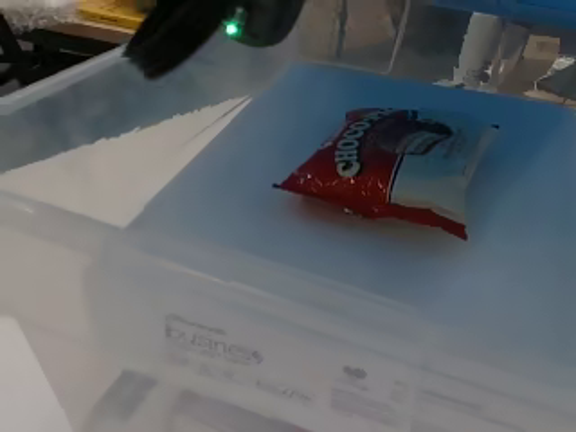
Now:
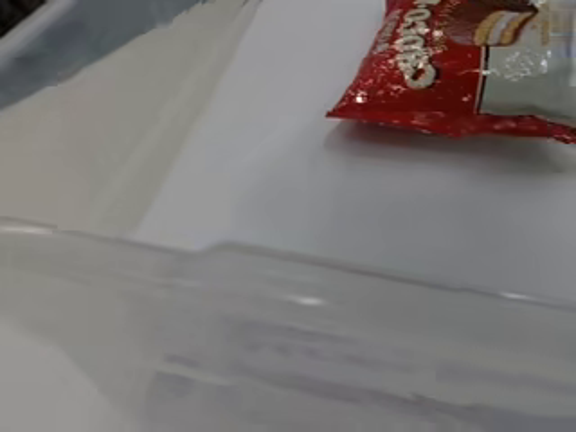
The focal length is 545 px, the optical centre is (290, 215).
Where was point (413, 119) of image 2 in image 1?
[344, 205]
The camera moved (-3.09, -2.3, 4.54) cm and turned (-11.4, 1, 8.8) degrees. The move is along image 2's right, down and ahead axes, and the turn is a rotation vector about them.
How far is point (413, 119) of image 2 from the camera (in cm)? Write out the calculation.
Match in image 1: (344, 205)
Lens distortion: small
With the camera's turn undone = (344, 205) rotated by (11.4, -1, -8.8) degrees = (325, 87)
Parallax in x = 325 − 413 = -88 px
Pixels from centre = 325 − 290 = 35 px
Depth = (focal length × move right − pixels from centre × move ahead) / parallax = (545 × (-3.09) − 35 × 4.54) / (-88) = (-1684.05 − 158.9) / (-88) = -1842.95 / (-88) = 20.9 cm
